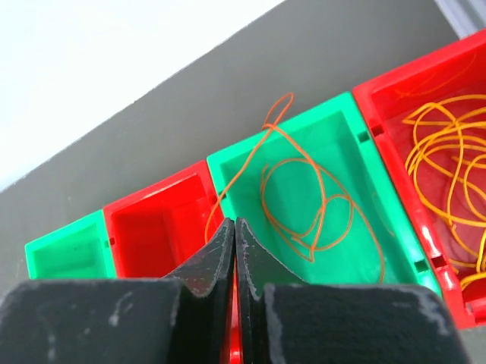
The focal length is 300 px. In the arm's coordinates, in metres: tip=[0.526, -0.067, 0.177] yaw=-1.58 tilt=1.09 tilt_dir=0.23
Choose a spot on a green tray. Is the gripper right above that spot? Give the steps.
Green tray: pixel (331, 132)
Where the gripper would land: (301, 229)
Error right in the image ≈ 0.036 m
Error up in the image ≈ 0.080 m
Image right, in the arm's axes = (cos(yaw), sin(yaw)) = (cos(-1.58), sin(-1.58)) = (-0.009, -1.000)
Image up, in the arm's axes = (-sin(yaw), cos(yaw)) = (1.000, -0.009)
Move = error right × image right + error up × image up = 0.036 × (-0.009, -1.000) + 0.080 × (1.000, -0.009) = (0.080, -0.037) m
Target = tip + move = (0.526, -0.067) + (0.080, -0.037) = (0.606, -0.104) m
Length of the move = √(0.080² + (-0.037)²) = 0.088 m
Lined up (within 0.02 m)? 0.088 ≥ 0.02, so no
